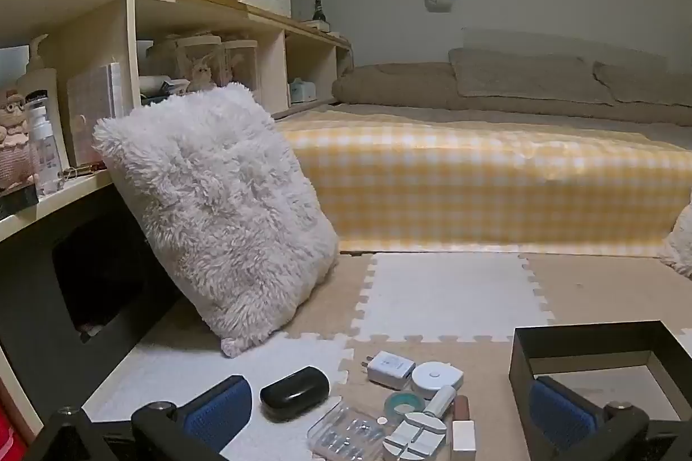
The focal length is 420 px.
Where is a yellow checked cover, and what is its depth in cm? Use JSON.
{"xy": [504, 186], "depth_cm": 72.7}
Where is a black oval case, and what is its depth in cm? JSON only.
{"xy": [295, 393], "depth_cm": 43.4}
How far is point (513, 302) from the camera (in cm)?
64.0
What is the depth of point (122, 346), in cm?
52.0
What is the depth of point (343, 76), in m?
1.728
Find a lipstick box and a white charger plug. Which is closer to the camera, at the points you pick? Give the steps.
Lipstick box: at (462, 437), depth ≈ 36.6 cm
White charger plug: at (389, 367), depth ≈ 48.1 cm
Compare the depths: 36.6 < 48.1
Answer: lipstick box
